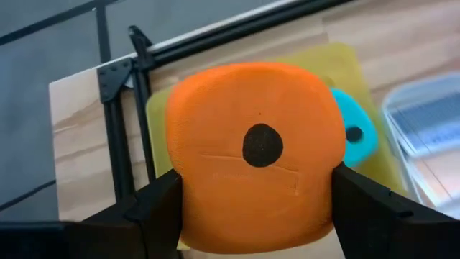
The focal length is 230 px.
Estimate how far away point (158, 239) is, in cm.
7.1
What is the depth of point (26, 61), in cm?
150.5
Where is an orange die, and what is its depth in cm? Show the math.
Pixel: (255, 154)
Edge pixels: (174, 167), (345, 145)
Apparent size = √((345 - 174)² + (167 - 145)²) = 172 px
Actual size ≈ 6.8 cm
Distance = focal length · actual size / apparent size = 230 · 6.8 / 172 = 9.1 cm
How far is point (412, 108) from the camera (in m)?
0.27
